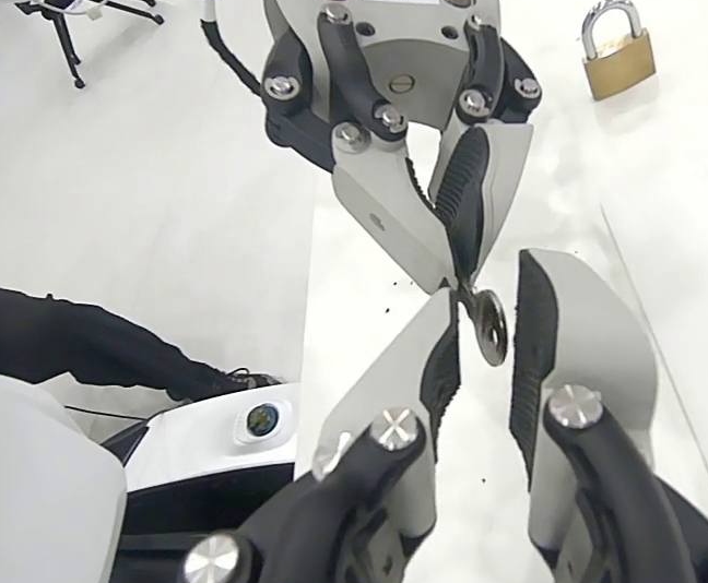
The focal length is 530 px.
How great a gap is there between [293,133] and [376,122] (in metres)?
0.03

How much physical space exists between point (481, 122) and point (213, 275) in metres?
1.70

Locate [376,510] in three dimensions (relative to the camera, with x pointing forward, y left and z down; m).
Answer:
(0.077, -0.004, 0.032)

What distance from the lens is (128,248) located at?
7.217ft

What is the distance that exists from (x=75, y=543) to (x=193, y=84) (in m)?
2.64

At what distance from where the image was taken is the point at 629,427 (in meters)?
0.08

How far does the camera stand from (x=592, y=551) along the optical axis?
2.64 inches

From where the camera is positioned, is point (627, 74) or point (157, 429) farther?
point (157, 429)

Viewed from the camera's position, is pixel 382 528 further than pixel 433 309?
No

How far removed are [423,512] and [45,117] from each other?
4.15 meters

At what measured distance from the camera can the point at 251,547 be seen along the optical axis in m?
0.08

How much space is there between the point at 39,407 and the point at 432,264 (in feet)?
1.33

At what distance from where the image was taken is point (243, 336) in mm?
1560

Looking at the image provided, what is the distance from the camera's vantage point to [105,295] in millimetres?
2104

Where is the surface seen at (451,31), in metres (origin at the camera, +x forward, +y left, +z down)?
(0.159, -0.031, -0.081)

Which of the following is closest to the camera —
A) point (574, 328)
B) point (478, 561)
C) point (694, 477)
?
point (574, 328)

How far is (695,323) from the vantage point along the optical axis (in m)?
0.22

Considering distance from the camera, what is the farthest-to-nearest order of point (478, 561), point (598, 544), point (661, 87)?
point (661, 87) > point (478, 561) > point (598, 544)

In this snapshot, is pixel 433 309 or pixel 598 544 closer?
pixel 598 544

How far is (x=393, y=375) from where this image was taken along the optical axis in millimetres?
98

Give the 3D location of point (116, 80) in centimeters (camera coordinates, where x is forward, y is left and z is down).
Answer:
(332.7, 137.5, -124.2)

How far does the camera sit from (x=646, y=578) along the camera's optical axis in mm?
58

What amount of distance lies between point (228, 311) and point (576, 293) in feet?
5.29
